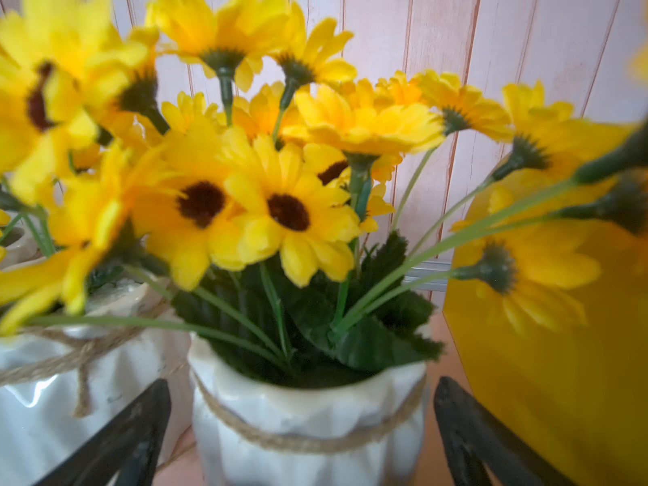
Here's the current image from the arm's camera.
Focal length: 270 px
Comparing pixel (37, 45) with pixel (409, 415), the nearer to the camera is pixel (37, 45).
The distance from the camera to pixel (497, 415) minus the distance to pixel (600, 429) comes out to 2 inches.
From the lens, pixel (412, 43) is about 13 inches away.
Going straight from pixel (600, 429) to pixel (409, 415) covers 3 inches.
The real-world distance between pixel (37, 45) and pixel (417, 214) is approximately 15 inches.
From the lens, pixel (619, 37) is about 11 inches away.
